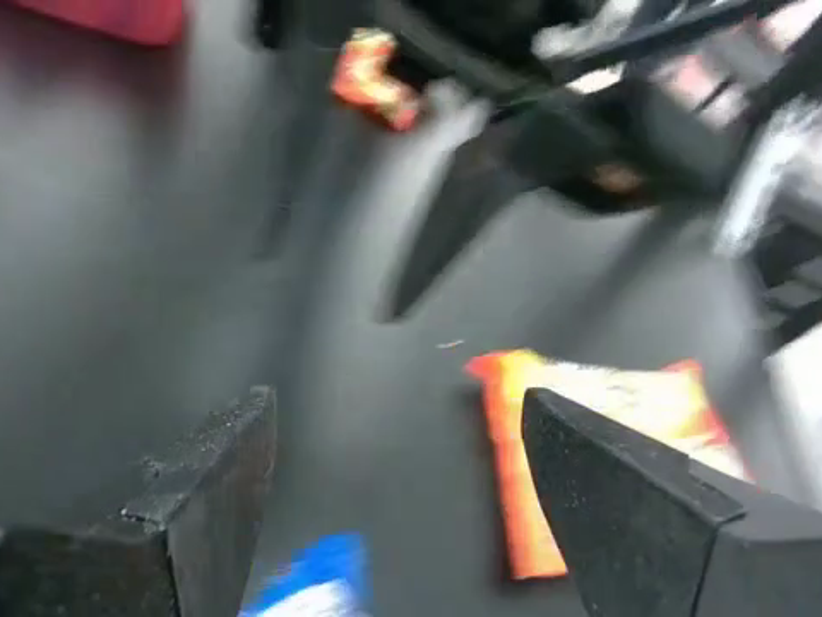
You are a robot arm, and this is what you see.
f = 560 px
> State the lateral offset of the blue soy sauce packet with respect to the gripper tips. A rough figure will do.
21 millimetres left
> Report the distance the blue soy sauce packet lies ahead of the fingertips along the gripper's heading. A rough figure will do.
61 millimetres
